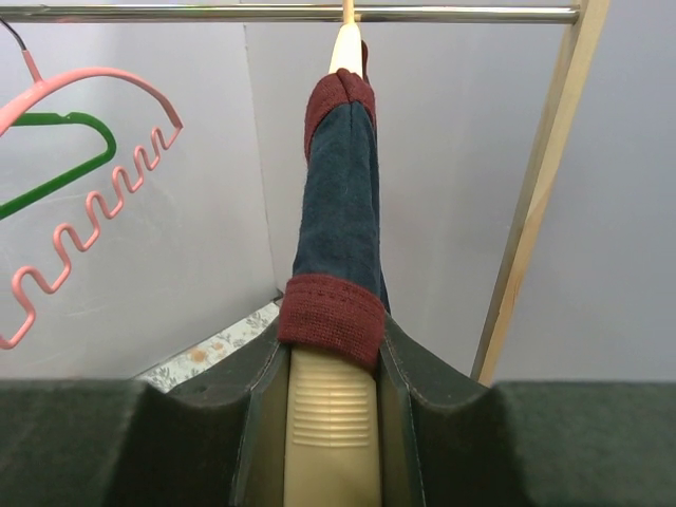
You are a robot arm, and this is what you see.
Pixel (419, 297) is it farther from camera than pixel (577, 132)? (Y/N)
Y

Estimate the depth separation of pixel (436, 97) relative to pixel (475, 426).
Along the optical axis, pixel (436, 97) is offset behind pixel (475, 426) by 0.425m.

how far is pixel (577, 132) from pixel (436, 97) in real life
The straight-line distance between pixel (436, 97) and pixel (577, 132) is 0.155m.

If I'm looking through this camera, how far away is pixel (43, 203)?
Looking through the camera, pixel (43, 203) is about 0.555m away.

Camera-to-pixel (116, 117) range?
The camera depth at pixel (116, 117) is 0.573m.

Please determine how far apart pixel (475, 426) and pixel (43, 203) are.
A straight line from pixel (475, 426) to pixel (43, 203) would be 0.665m long.

